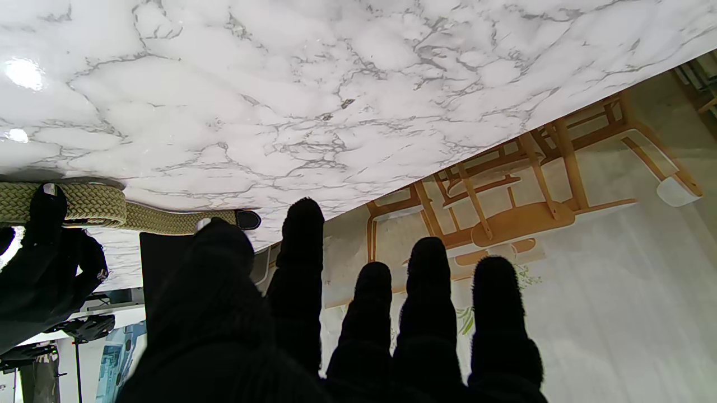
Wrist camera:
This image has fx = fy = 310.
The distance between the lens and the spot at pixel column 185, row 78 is 7.8 inches.
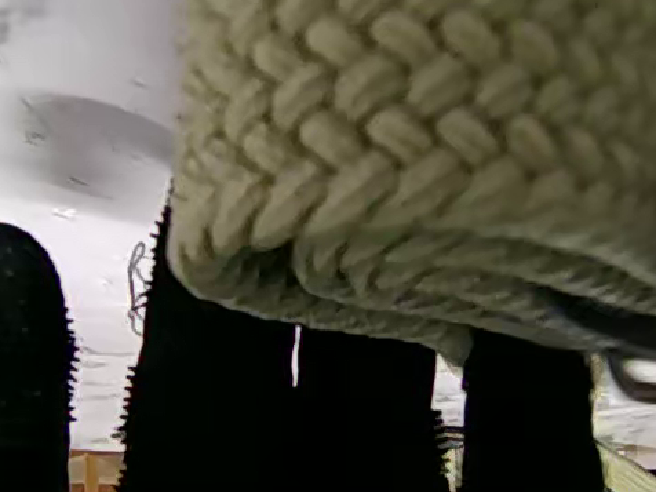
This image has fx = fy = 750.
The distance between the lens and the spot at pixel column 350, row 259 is 3.0 inches.
